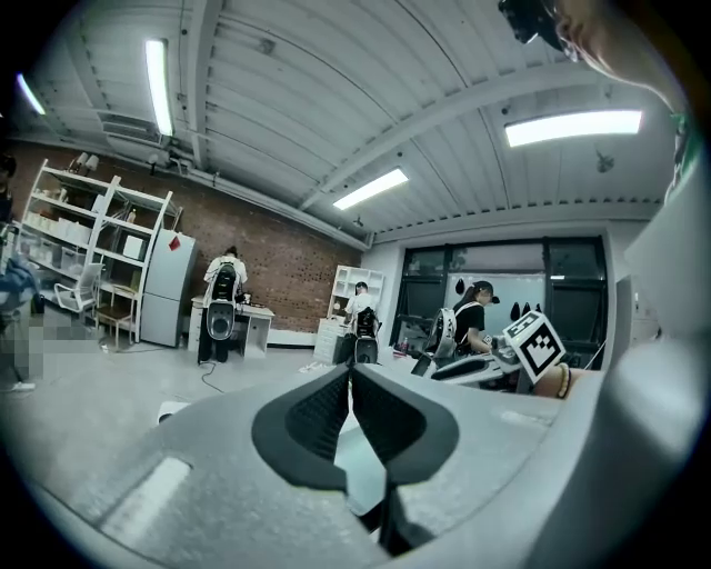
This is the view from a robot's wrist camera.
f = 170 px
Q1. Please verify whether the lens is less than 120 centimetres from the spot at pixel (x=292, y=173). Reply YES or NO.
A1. NO

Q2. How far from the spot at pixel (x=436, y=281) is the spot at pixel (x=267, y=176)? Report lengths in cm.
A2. roughly 384 centimetres

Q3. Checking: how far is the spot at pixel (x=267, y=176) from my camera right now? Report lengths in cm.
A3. roughly 253 centimetres

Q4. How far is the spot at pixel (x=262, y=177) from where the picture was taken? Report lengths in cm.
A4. roughly 256 centimetres

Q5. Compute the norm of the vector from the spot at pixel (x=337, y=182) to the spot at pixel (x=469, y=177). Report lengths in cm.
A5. roughly 184 centimetres

